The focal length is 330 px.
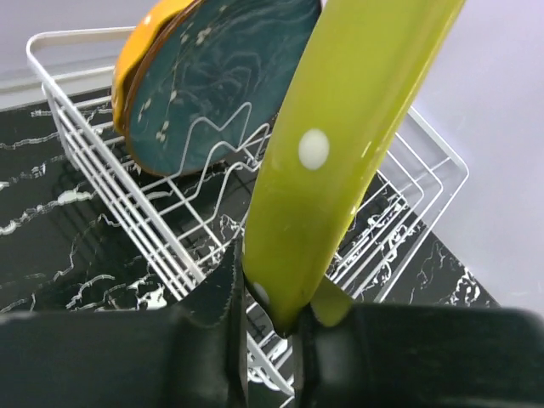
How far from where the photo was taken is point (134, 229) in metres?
0.304

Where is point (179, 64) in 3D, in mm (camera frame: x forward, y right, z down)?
(251, -72, -109)

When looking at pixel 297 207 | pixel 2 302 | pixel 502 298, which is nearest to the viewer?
pixel 297 207

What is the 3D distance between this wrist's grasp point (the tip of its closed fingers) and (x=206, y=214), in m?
0.222

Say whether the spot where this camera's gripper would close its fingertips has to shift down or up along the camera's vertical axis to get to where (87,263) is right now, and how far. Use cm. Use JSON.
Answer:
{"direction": "down", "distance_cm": 2.9}

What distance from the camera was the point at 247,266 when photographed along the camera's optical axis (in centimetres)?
9.7

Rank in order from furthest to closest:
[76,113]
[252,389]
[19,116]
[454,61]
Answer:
[454,61] → [19,116] → [252,389] → [76,113]

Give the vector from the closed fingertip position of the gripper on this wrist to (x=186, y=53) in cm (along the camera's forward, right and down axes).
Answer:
(9.8, -6.5, -13.4)

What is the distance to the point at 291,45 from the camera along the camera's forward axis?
0.311 m

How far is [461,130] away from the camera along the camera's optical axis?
44.6cm

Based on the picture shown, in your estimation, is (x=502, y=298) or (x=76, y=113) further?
(x=502, y=298)

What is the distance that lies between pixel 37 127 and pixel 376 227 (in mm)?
422

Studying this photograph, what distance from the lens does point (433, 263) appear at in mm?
499

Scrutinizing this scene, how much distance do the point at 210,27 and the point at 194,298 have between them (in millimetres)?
222

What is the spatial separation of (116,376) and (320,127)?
5.9cm

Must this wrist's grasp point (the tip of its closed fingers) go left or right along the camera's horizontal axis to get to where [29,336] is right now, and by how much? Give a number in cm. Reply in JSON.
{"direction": "left", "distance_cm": 2.2}

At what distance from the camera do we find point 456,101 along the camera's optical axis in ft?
1.423

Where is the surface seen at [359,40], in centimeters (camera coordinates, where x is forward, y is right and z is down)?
(6.4, 1.6, -3.2)

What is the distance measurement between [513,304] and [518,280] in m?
0.049

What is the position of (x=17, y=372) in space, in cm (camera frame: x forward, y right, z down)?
(3.0, -2.3, 1.5)

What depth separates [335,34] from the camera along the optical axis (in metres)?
0.067

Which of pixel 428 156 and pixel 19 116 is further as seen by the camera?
pixel 428 156

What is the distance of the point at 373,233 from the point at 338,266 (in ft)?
0.310

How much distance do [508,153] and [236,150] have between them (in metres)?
0.348

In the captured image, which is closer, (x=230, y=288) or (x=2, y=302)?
(x=230, y=288)

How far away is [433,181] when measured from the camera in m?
0.494

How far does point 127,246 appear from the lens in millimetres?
305
